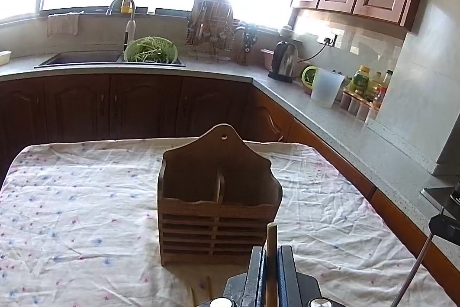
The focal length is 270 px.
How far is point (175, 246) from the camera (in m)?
0.327
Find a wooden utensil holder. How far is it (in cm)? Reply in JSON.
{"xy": [220, 192], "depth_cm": 29.8}
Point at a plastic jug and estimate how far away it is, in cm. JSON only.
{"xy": [325, 85], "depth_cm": 111.1}
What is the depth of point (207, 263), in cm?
36.0
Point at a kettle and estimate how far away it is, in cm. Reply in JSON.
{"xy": [284, 59], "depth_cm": 137.4}
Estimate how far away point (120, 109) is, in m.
1.112
